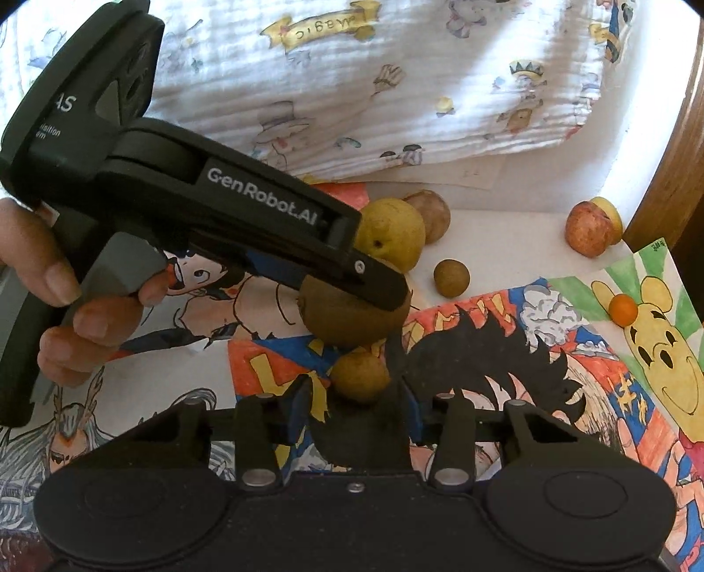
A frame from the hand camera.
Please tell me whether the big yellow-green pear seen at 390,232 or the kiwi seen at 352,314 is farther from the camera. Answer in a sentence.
That would be the big yellow-green pear.

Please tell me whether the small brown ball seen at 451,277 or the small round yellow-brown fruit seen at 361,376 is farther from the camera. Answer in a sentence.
That would be the small brown ball.

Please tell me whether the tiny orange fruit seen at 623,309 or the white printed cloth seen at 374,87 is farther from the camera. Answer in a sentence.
That would be the tiny orange fruit.

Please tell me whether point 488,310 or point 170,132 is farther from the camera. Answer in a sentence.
That would be point 488,310.

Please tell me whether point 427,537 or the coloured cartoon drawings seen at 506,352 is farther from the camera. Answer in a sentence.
That would be the coloured cartoon drawings seen at 506,352.

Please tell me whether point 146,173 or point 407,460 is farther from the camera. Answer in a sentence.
That would be point 407,460.

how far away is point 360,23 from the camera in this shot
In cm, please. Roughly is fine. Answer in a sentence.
I'd say 15 cm.

